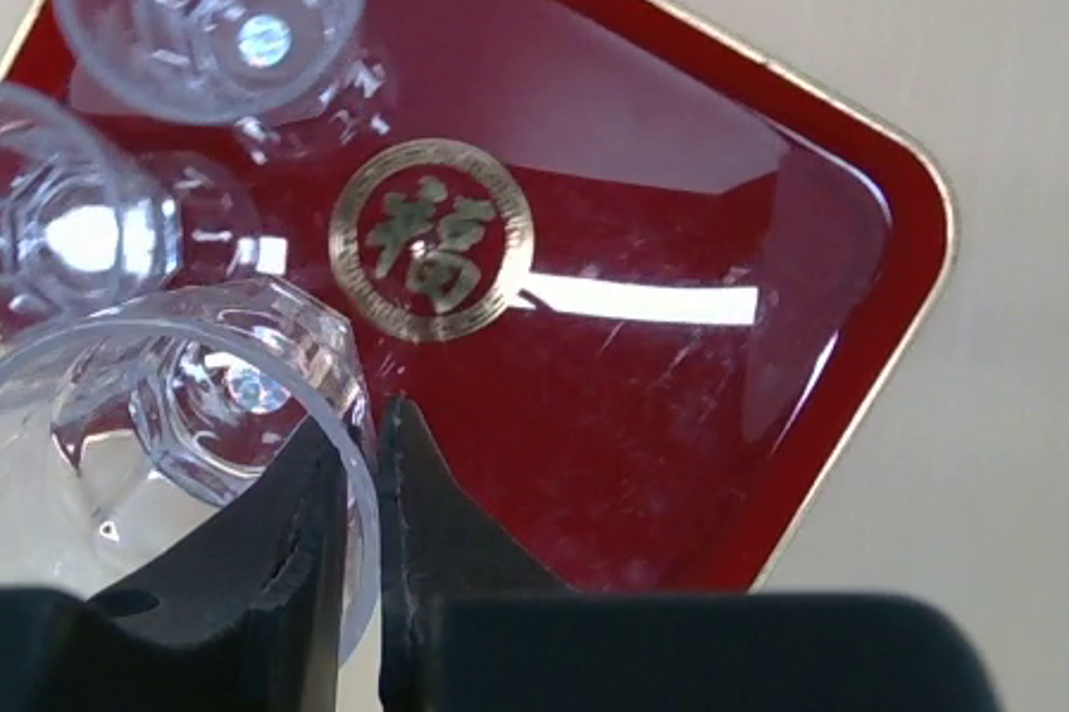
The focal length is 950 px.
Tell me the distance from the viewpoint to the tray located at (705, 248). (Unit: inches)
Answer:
10.1
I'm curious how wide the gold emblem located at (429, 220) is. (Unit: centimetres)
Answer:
5.5
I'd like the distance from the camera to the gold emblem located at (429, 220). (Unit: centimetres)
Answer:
25.8
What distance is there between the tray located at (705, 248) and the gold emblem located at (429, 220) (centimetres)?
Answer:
7.5
